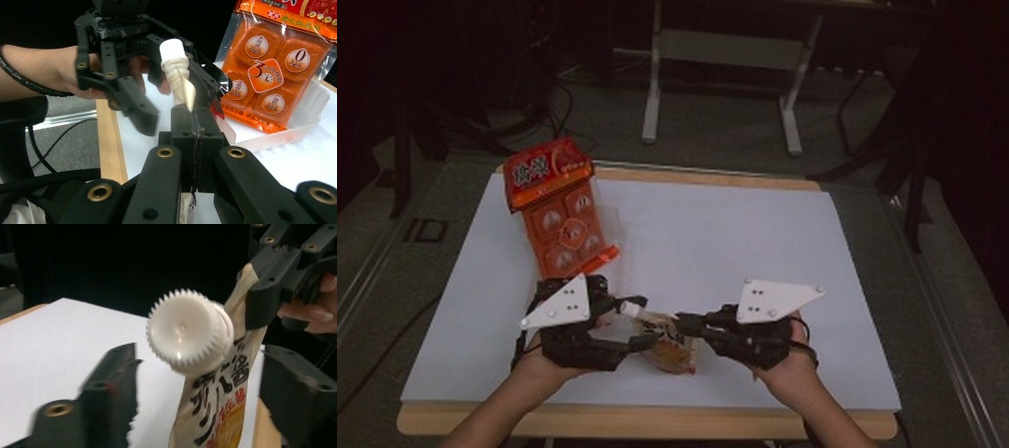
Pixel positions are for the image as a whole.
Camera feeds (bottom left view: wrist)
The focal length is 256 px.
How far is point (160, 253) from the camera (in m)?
1.176
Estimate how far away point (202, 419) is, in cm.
11.5
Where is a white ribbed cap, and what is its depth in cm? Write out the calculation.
Position in the image: (189, 330)
Opposite edges: (170, 365), (209, 300)
Apparent span = sqrt((209 - 170)^2 + (365 - 300)^2) = 76 px
True span ≈ 3.0 cm
Distance = focal length * true span / apparent span = 256 * 3.0 / 76 = 10.1 cm
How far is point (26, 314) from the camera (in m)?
0.551
